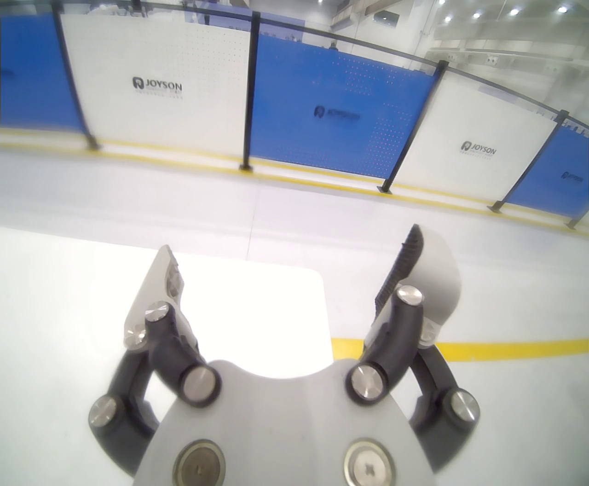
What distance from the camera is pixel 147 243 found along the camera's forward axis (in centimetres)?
122.6

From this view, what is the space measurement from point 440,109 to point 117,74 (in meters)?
2.57

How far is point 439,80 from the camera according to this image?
164.2 centimetres

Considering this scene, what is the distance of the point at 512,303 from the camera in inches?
53.86

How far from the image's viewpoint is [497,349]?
3.648 ft

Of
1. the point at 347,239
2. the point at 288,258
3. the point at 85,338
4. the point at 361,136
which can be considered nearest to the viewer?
the point at 85,338

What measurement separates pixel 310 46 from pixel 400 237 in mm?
1532

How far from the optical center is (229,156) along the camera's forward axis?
200.6cm

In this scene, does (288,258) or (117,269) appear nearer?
(117,269)

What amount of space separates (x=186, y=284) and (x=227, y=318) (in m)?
0.11

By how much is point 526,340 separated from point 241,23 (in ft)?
8.79

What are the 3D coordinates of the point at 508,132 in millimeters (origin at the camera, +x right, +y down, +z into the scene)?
(1990, -919, 1890)

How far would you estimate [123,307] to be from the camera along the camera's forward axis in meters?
0.36

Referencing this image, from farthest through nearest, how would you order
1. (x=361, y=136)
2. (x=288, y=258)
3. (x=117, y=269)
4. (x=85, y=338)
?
(x=361, y=136), (x=288, y=258), (x=117, y=269), (x=85, y=338)

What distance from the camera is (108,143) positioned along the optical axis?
1.87 metres

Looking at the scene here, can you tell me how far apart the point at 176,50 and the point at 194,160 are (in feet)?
2.59

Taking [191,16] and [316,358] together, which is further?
[191,16]

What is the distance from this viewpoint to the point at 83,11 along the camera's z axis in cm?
125.2

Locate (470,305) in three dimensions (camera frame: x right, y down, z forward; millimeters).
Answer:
(1095, 453, 1297)

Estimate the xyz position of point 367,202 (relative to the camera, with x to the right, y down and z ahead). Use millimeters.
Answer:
(658, -263, 1931)

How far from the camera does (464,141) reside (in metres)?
1.96

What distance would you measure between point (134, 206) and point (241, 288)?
1.40 m
